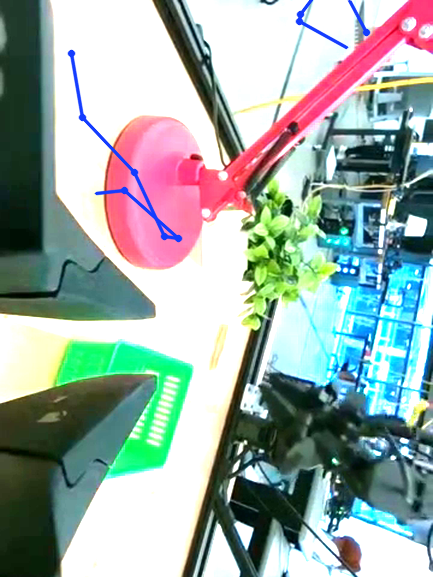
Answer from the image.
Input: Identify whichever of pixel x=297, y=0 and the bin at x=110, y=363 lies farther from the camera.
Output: pixel x=297, y=0
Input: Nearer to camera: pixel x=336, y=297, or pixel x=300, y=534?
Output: pixel x=300, y=534
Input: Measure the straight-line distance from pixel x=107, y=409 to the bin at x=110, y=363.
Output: 22.4 centimeters
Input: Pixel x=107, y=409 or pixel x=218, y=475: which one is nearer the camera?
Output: pixel x=107, y=409
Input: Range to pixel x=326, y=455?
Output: 49.6 centimeters
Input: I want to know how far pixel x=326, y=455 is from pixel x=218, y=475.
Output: 27.9 centimeters
